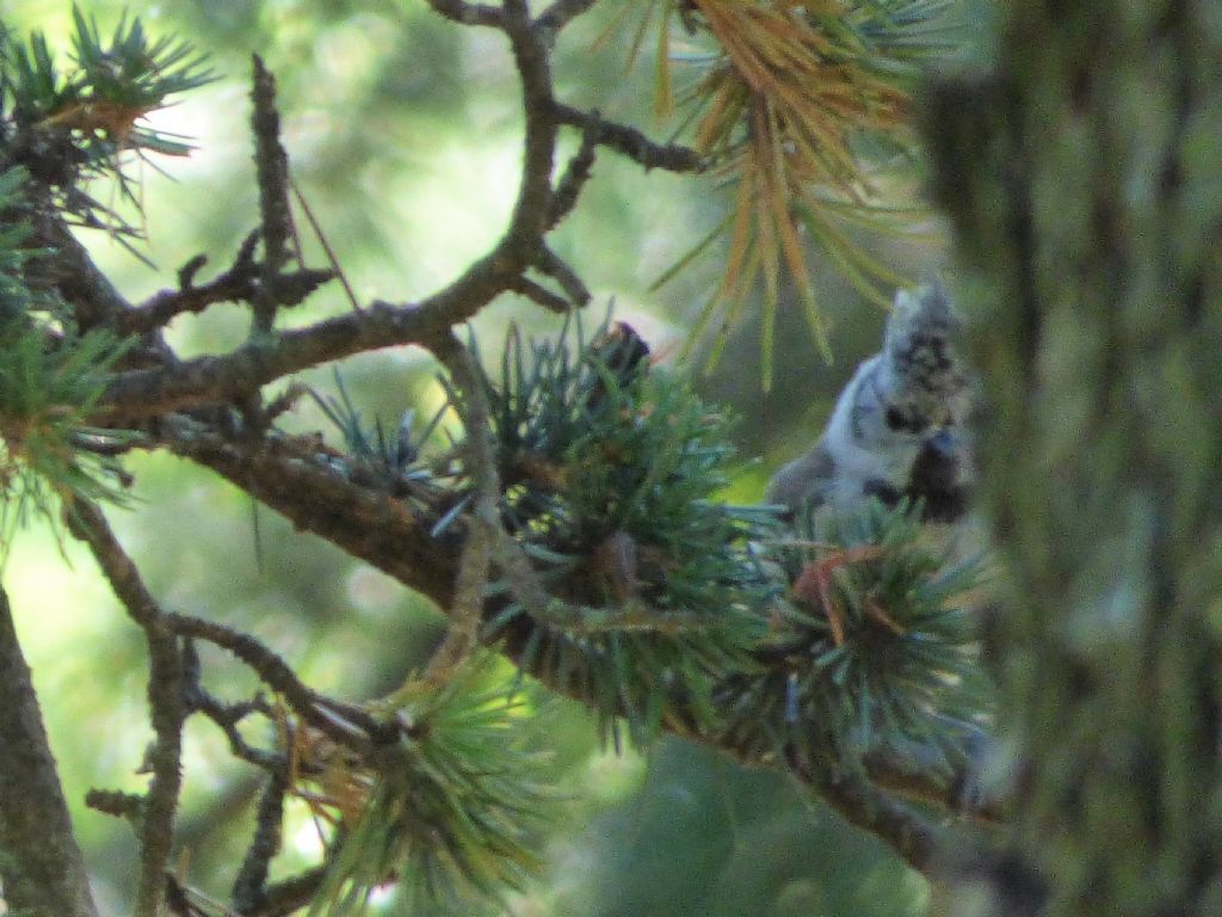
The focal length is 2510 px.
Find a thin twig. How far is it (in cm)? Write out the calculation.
Position in the image: (476, 517)
Edge pixels: (443, 678), (469, 351)
Span in pixels = sqrt((469 - 443)**2 + (678 - 351)**2) = 328 px
Physical span ~ 5.4 cm
Distance = focal length * physical span / span in pixels = 2510 * 5.4 / 328 = 41.3 cm
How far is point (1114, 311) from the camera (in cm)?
28.4
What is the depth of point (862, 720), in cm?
46.1
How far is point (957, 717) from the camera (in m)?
0.48
